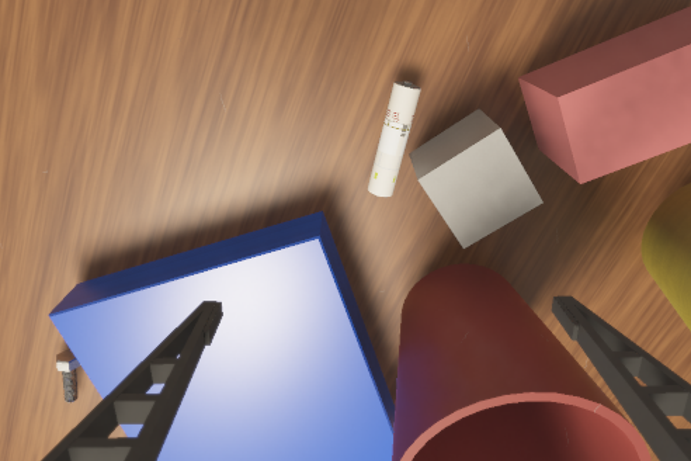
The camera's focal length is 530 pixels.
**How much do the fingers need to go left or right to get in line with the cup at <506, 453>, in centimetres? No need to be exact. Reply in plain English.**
Should be 5 centimetres to the right.

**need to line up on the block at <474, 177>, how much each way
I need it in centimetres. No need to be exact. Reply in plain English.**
Move 3 centimetres to the right and 2 centimetres up to align with the block at <474, 177>.

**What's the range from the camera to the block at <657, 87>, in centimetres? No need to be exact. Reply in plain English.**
16 centimetres or so.

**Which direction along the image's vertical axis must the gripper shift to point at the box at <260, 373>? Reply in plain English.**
Down from the camera's view.

